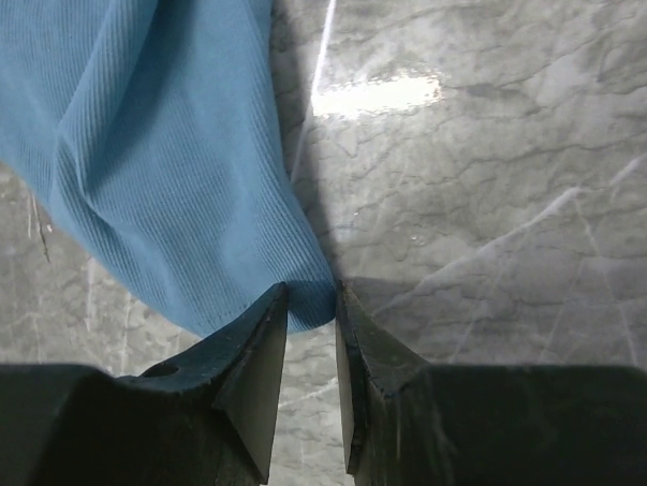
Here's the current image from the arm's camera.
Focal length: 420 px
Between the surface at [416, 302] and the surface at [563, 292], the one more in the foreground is the surface at [563, 292].
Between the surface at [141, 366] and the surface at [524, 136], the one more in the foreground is the surface at [524, 136].
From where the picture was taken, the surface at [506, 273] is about 13 centimetres away.
